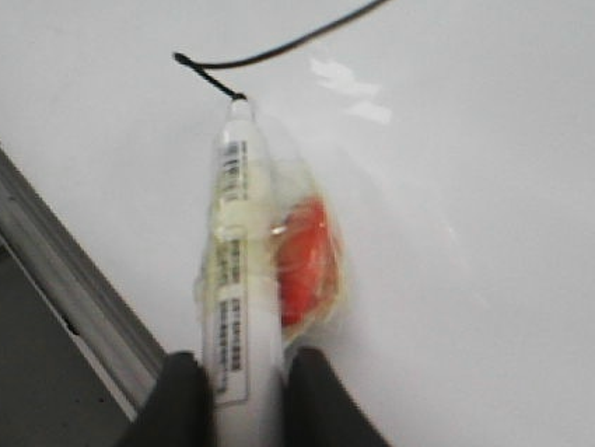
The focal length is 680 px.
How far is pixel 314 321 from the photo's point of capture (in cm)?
13.1

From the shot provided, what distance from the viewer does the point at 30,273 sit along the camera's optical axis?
23.8 centimetres

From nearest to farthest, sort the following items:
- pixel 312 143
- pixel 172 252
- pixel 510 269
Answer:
pixel 510 269, pixel 312 143, pixel 172 252

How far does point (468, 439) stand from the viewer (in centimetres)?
16.3

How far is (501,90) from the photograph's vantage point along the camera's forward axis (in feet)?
0.527

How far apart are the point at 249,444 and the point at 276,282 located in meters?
0.039

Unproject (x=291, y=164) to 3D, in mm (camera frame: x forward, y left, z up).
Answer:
(189, 2, 16)

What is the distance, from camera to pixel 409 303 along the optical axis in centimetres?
17.1

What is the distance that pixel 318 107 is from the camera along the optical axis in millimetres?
186

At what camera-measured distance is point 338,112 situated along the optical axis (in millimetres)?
183

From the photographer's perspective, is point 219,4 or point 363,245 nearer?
point 363,245

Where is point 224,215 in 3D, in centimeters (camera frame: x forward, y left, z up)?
(13.7, 1.5, 0.2)

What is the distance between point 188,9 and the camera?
211 mm

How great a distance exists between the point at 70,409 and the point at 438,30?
1096 mm

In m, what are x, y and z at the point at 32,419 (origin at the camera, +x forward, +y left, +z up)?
(1.134, 0.445, -0.329)

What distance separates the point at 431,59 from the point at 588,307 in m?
0.067

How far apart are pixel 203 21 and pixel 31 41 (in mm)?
83

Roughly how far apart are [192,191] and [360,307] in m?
0.065

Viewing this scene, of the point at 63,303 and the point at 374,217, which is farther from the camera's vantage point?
the point at 63,303

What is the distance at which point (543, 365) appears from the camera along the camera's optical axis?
0.155m

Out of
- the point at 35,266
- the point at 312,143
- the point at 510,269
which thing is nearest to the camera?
the point at 510,269

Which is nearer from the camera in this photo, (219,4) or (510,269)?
(510,269)

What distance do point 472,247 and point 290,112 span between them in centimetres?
6.2
